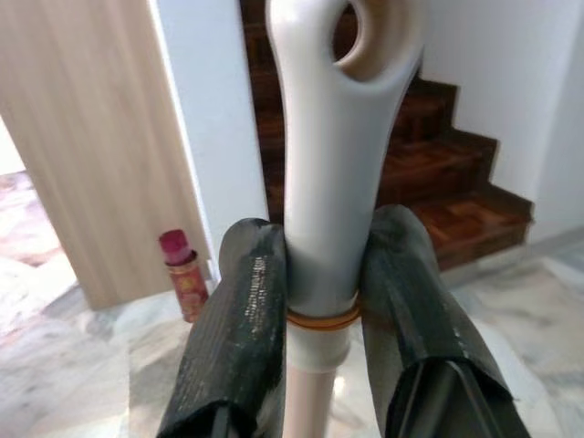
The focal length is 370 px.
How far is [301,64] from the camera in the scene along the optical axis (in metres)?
0.063

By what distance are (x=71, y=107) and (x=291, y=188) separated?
1190 mm

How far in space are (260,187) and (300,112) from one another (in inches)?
32.06

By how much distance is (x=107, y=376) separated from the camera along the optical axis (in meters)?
1.075

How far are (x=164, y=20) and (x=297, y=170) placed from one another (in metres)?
0.738

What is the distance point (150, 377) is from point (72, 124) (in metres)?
0.754

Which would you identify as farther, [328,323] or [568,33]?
[568,33]

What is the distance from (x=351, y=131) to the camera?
68 millimetres

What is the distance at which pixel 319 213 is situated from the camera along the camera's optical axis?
0.078 m

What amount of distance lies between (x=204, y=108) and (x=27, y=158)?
64.9cm

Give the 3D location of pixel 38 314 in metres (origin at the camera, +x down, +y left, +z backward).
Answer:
(0.356, 0.943, -1.361)

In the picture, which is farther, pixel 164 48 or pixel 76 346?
pixel 76 346

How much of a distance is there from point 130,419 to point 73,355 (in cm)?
35.6

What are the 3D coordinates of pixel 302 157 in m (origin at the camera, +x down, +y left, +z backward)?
(-0.012, -0.001, -0.074)

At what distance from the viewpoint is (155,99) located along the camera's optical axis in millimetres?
1102

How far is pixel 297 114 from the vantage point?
7.0 cm

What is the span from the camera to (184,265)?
113.9 cm

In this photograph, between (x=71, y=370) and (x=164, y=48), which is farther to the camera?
(x=71, y=370)

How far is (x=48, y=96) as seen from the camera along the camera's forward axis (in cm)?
101.6

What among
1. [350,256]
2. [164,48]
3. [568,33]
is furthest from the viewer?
[568,33]

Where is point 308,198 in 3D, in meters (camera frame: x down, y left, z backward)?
(-0.004, -0.003, -0.078)

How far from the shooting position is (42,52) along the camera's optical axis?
0.972 m

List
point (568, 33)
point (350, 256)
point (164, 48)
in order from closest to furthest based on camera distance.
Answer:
point (350, 256) < point (164, 48) < point (568, 33)
